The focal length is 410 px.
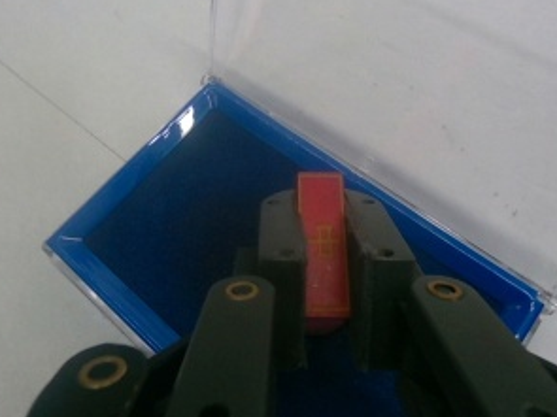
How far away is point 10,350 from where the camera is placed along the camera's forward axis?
0.139 meters

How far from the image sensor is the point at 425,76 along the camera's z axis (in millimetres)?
167

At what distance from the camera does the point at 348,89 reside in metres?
0.167

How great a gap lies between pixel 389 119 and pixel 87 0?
0.159 metres

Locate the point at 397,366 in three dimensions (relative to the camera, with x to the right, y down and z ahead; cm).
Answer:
(2.2, 3.0, 7.8)

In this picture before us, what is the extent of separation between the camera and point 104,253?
13.2cm

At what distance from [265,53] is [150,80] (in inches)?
2.03

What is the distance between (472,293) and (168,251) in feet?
0.300

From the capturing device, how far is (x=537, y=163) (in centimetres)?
14.8

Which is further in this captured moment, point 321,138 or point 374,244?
point 321,138

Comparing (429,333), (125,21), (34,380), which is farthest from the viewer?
(125,21)

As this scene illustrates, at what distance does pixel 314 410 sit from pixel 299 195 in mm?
59

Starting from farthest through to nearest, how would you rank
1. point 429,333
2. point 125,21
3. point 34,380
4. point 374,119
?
point 125,21
point 374,119
point 34,380
point 429,333

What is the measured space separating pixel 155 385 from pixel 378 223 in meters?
0.053

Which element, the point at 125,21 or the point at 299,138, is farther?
the point at 125,21

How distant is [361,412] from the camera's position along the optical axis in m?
0.110

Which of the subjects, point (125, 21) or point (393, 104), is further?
point (125, 21)

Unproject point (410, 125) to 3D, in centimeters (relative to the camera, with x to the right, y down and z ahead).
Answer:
(5.1, -3.2, 15.9)

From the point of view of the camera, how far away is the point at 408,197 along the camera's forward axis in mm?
148

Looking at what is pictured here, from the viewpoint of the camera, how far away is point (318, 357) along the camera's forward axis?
4.42 inches

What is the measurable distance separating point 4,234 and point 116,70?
83 mm

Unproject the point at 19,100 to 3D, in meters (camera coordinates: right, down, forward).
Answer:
(-0.114, -0.048, 0.180)

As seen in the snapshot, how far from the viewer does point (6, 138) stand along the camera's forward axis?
17.3cm
